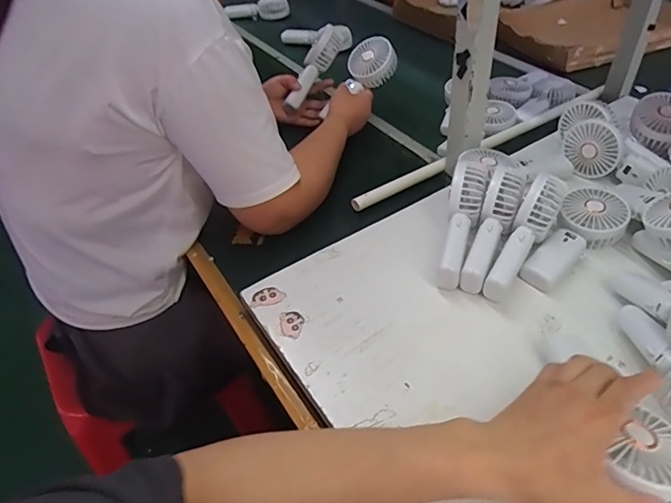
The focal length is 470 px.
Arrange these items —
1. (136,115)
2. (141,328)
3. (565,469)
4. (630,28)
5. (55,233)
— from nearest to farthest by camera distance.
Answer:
1. (565,469)
2. (136,115)
3. (55,233)
4. (141,328)
5. (630,28)

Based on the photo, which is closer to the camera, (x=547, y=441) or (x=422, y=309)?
(x=547, y=441)

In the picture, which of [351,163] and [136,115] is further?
[351,163]

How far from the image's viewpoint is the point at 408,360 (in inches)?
19.17

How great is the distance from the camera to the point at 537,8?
1.35 meters

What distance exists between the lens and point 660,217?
51.4 centimetres

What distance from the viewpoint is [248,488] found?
1.073 ft

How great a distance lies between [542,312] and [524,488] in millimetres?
253

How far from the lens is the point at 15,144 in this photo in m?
0.57

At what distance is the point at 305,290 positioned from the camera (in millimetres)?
572

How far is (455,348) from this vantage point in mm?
494

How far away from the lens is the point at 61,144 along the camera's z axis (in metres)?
0.56

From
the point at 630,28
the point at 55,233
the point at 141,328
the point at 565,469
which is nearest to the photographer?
the point at 565,469

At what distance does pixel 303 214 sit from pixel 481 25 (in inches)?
13.70

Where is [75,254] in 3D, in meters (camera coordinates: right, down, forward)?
(-0.333, 0.004, 0.651)

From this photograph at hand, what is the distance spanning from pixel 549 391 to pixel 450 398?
0.12 meters

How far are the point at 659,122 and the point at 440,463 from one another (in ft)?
2.07

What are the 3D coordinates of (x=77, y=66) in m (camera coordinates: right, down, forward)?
(-0.273, -0.198, 0.534)

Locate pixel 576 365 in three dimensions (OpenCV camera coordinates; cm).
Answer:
(20.0, 9.4, 36.6)

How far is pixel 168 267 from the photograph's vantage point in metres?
0.69

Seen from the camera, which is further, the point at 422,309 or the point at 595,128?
the point at 595,128

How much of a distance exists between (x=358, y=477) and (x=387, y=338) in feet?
0.66

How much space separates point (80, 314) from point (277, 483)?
500 millimetres
